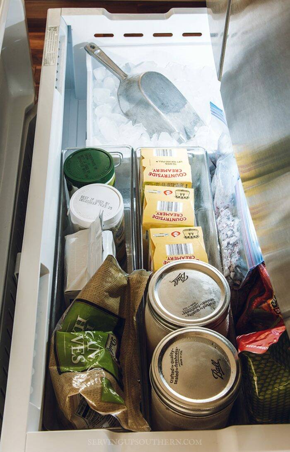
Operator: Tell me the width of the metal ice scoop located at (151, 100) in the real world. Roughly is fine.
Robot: 9 centimeters
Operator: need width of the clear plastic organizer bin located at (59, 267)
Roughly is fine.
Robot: 9 centimeters
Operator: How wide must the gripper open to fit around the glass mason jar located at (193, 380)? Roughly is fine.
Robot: 9 centimeters
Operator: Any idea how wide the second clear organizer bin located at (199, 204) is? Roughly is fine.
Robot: 10 centimeters
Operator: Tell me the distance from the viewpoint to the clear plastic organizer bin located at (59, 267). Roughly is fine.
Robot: 77 centimeters
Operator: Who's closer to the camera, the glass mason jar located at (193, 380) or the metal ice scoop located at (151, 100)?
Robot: the glass mason jar
